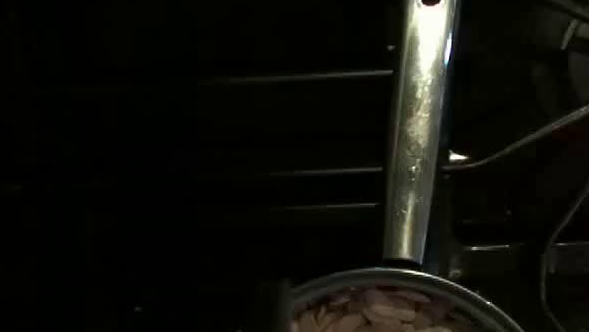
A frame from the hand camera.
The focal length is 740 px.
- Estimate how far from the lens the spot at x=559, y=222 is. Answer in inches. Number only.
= 11.1
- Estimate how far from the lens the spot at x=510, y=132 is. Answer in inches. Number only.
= 11.1
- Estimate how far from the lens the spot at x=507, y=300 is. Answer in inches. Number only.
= 11.3
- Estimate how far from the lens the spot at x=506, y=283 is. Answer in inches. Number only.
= 11.3
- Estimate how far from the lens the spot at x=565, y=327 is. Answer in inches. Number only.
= 11.3
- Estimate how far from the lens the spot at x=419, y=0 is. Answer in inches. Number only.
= 10.0
